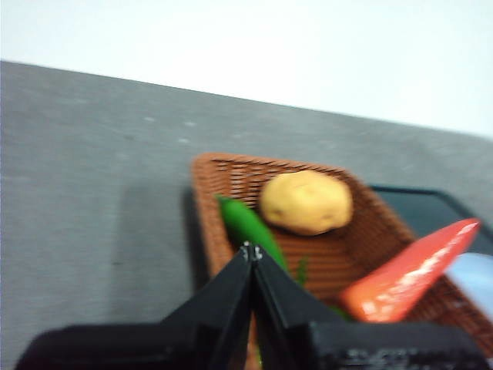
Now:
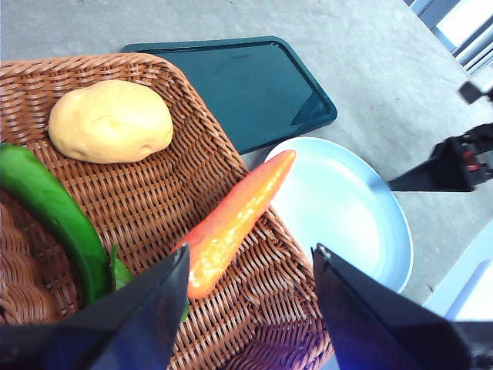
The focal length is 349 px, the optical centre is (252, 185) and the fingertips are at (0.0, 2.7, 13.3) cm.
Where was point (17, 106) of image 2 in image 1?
[243, 184]
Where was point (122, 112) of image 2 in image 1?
[314, 185]
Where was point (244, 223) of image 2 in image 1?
[426, 272]
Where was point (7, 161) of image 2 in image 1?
[230, 206]
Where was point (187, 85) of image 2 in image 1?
[362, 186]
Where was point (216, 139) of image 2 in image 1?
[387, 221]
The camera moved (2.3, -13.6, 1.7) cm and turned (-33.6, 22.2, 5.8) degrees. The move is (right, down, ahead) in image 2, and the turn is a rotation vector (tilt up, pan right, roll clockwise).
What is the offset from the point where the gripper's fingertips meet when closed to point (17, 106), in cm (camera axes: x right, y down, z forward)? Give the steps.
In image 1: (243, 184)
Lens distortion: small
Without the rotation = (243, 184) rotated by (33.6, -22.2, -5.8) degrees = (63, -54)
Parallax in y = -54 − 106 = -160 px
Pixels from centre = -54 − 185 = -239 px
Depth = (focal length × move down − pixels from centre × move ahead) / parallax = (349 × (-13.6) − (-239) × 1.7) / (-160) = (-4746.4 − (-406.3)) / (-160) = -4340.1 / (-160) = 27.1 cm
Right of the camera ≈ -18.1 cm
Down from the camera ≈ -6.1 cm
From the fingertips = (right, down, depth) − fingertips = (-18.1, -6.1, 27.1) − (0.0, 2.7, 13.3) = (-18.1, -8.8, 13.8) cm
Between the fingers? no
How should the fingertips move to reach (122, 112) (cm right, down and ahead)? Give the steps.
In image 1: (314, 185)
Lens distortion: small
Without the rotation = (314, 185) rotated by (33.6, -22.2, -5.8) degrees = (158, -51)
Parallax in y = -51 − 112 = -163 px
Pixels from centre = -51 − 185 = -236 px
Depth = (focal length × move down − pixels from centre × move ahead) / parallax = (349 × (-13.6) − (-236) × 1.7) / (-163) = (-4746.4 − (-401.2)) / (-163) = -4345.2 / (-163) = 26.7 cm
Right of the camera = (x − centre x) × depth / focal length = (122 − 252) × 26.7 / 349 = -9.9 cm
Down from the camera = (y − centre y) × depth / focal length = (112 − 185) × 26.7 / 349 = -5.6 cm
From the fingertips = (right, down, depth) − fingertips = (-9.9, -5.6, 26.7) − (0.0, 2.7, 13.3) = (-9.9, -8.3, 13.4) cm
Between the fingers? no
